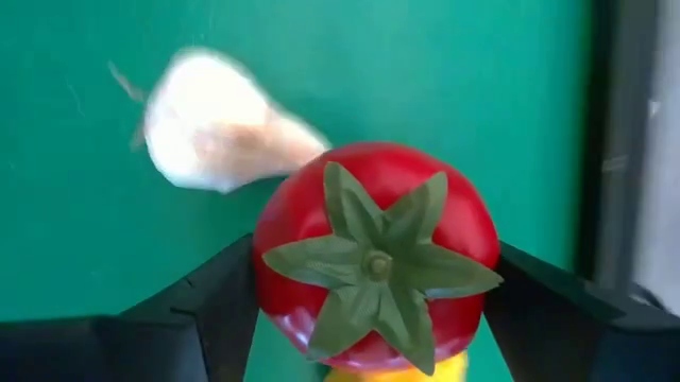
Input: The whitish garlic-like bulb — how wide is it in reality? Use millimeters. Just the number.
Output: 43
Input: How wide do my fingers need to spread to hold the tomato near (400, 318)? Use millimeters. Just the number.
Output: 60
